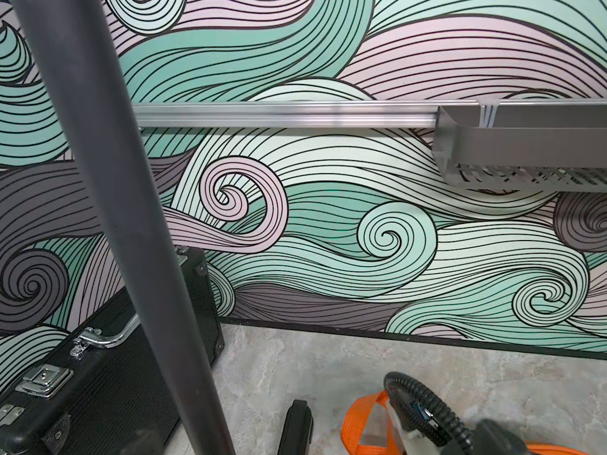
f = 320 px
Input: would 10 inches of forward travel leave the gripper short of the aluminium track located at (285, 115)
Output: Yes.
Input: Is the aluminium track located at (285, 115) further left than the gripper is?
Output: Yes.
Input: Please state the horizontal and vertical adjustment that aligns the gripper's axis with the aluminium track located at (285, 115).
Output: Left: 1.7 inches, up: 1.6 inches.
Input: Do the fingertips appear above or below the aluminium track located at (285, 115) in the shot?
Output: Below.
